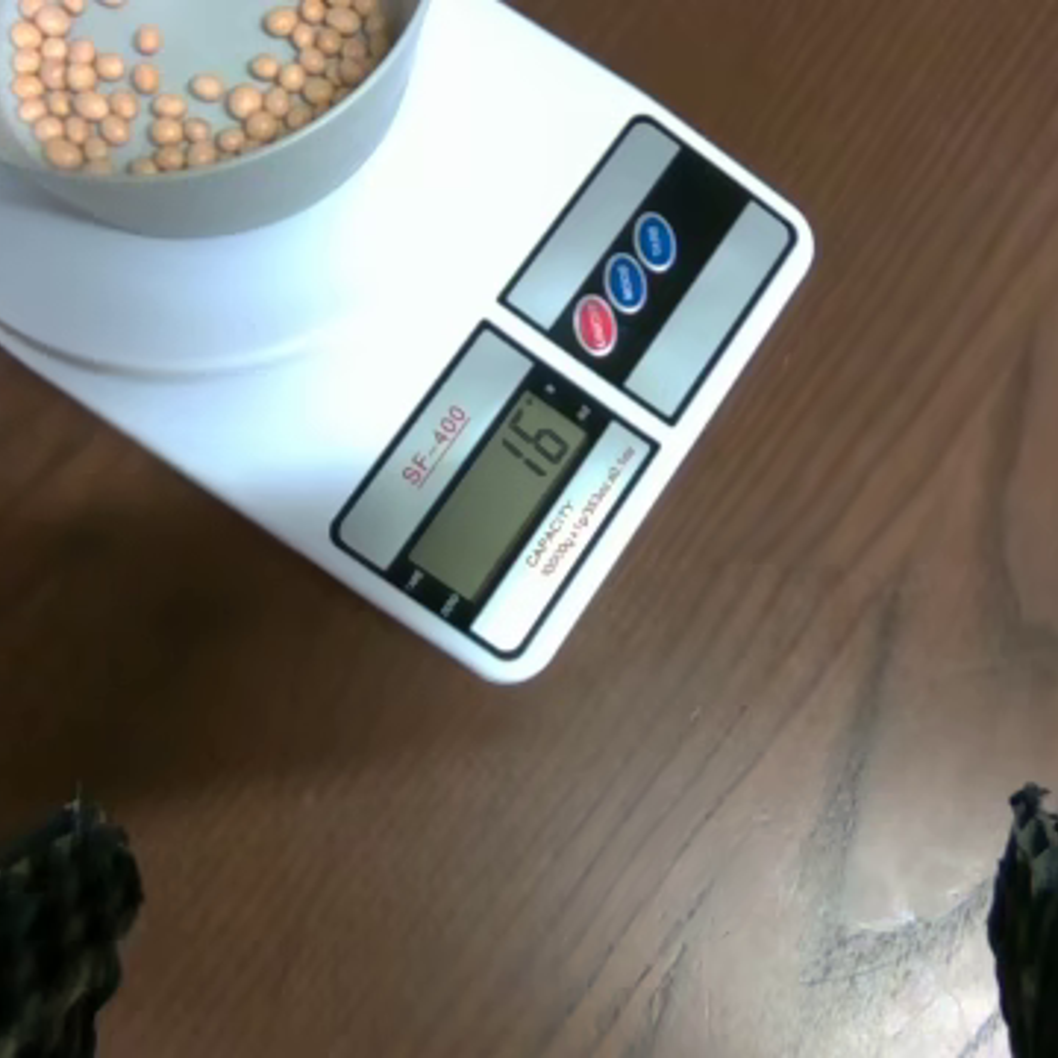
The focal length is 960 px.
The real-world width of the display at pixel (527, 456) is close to 20 mm.
